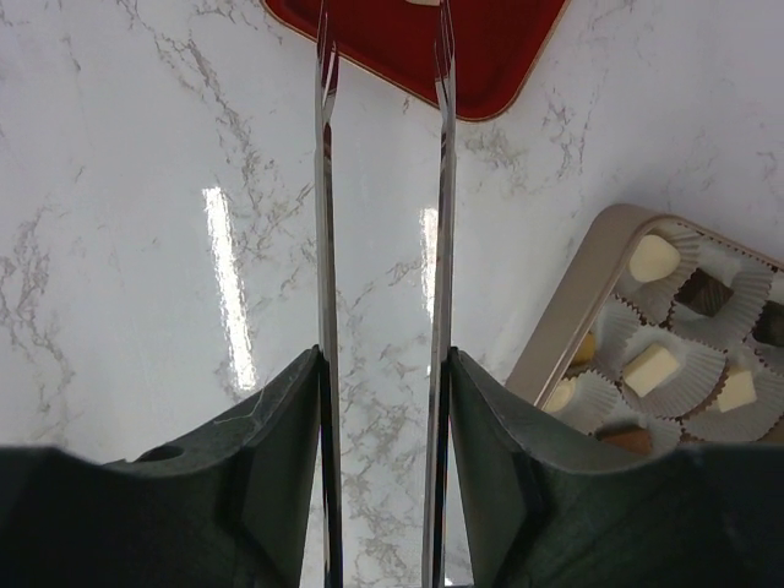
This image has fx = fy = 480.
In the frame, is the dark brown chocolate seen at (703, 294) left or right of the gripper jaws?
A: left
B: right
B: right
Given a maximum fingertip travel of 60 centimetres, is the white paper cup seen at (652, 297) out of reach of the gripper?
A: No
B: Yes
A: No
